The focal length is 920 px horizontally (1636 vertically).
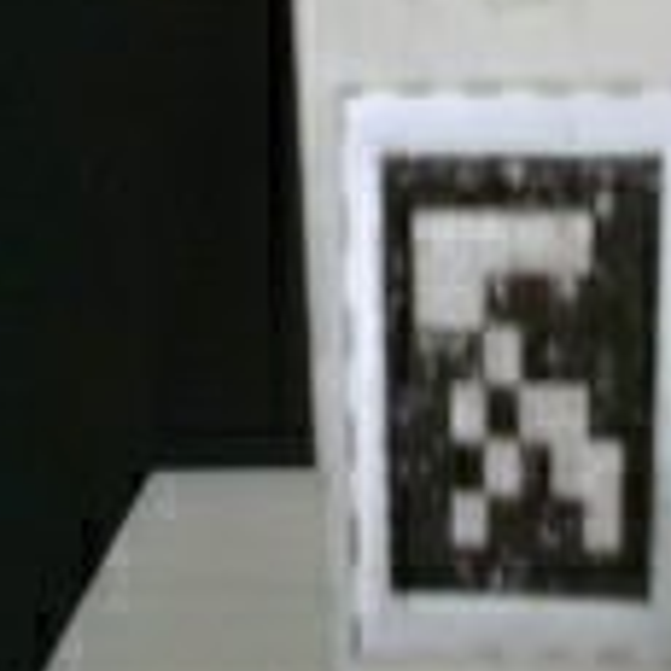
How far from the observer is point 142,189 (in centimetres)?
19.9

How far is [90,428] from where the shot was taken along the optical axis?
21.3cm

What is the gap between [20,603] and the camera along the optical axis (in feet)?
0.745

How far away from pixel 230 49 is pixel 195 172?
0.66 inches

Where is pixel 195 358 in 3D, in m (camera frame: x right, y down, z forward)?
(-0.030, 0.003, 0.204)

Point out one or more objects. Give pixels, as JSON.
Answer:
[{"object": "square marker tag", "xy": [533, 353]}]

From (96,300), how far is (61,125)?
0.071 ft

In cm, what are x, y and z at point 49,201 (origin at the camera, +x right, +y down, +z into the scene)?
(-5.9, -1.6, 20.4)

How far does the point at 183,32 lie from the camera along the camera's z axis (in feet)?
0.623

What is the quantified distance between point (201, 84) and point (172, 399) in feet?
0.133

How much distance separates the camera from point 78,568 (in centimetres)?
22.1

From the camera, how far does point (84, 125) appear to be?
199mm

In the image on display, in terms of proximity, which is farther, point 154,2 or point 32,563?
point 32,563

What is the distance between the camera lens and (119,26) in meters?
0.193

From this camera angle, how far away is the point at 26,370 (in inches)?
8.42
